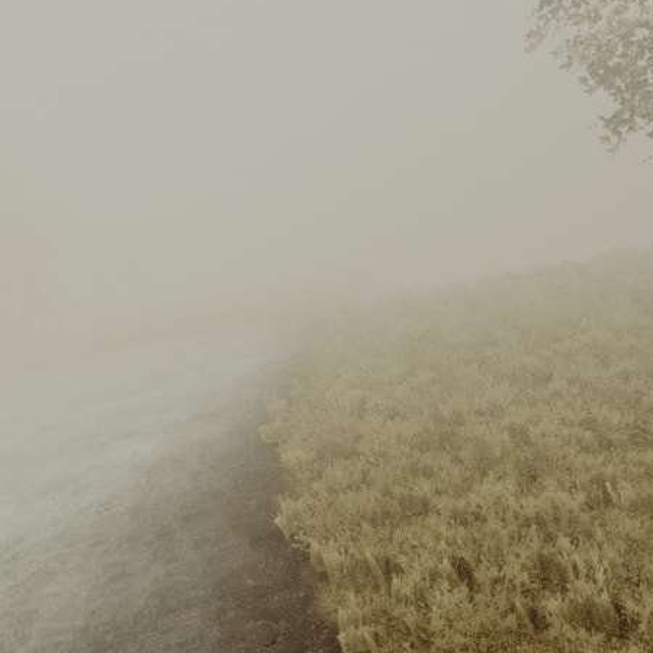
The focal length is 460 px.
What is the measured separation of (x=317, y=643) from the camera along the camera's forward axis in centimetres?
380

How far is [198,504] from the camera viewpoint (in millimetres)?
6594

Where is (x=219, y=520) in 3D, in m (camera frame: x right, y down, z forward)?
(-1.45, 2.63, 6.05)

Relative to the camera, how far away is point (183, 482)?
744 centimetres

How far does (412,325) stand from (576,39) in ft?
24.3

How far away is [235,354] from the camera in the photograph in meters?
18.2

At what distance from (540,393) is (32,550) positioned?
7.88m

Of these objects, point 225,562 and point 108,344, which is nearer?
point 225,562

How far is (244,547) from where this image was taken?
5.33m

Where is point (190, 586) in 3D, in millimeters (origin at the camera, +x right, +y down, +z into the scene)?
(-1482, 2846, 4799)

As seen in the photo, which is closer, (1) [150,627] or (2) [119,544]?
(1) [150,627]

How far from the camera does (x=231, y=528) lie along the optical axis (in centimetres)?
578

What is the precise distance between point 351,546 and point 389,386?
525 centimetres

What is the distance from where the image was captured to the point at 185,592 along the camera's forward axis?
15.5ft

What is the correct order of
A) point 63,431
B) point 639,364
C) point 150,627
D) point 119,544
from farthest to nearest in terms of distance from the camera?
point 63,431 → point 639,364 → point 119,544 → point 150,627

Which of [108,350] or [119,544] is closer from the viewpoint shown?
[119,544]

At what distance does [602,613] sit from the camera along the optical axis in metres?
3.49

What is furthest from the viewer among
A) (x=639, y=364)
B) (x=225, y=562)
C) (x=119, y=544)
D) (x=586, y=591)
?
(x=639, y=364)
